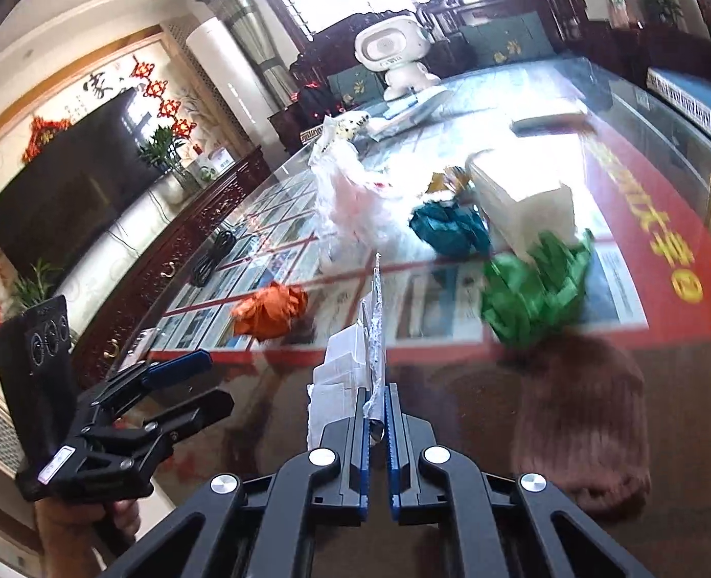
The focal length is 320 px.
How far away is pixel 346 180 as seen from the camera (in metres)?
0.28

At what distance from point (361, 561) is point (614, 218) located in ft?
0.94

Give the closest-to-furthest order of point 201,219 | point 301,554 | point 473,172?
point 301,554 < point 473,172 < point 201,219

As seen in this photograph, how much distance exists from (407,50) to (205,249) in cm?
88.1

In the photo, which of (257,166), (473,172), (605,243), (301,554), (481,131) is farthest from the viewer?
(257,166)

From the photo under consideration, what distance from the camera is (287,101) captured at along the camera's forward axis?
230.9 centimetres

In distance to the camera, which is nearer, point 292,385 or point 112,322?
point 292,385

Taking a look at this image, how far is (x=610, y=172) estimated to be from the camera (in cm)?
21.7

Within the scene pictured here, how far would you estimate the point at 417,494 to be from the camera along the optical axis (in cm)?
6.5

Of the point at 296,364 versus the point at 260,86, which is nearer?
the point at 296,364

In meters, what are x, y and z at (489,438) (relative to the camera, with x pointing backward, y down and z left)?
(-0.130, 0.072, -0.065)

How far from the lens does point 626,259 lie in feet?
0.50

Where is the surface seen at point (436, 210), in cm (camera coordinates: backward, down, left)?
(-22.6, -6.0, -6.0)

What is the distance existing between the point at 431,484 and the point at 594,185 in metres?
0.29

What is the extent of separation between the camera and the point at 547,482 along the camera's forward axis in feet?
0.19

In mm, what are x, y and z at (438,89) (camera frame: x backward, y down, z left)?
(-557, -431, -169)

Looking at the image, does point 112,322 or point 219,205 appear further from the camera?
point 219,205

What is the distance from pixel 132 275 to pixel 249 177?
40.06 inches

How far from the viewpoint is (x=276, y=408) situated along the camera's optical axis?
0.21 m

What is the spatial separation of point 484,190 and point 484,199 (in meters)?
0.01

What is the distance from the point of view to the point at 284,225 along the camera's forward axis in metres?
0.47

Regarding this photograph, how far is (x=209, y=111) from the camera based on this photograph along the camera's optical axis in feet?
7.36

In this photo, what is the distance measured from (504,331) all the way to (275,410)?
0.534 ft
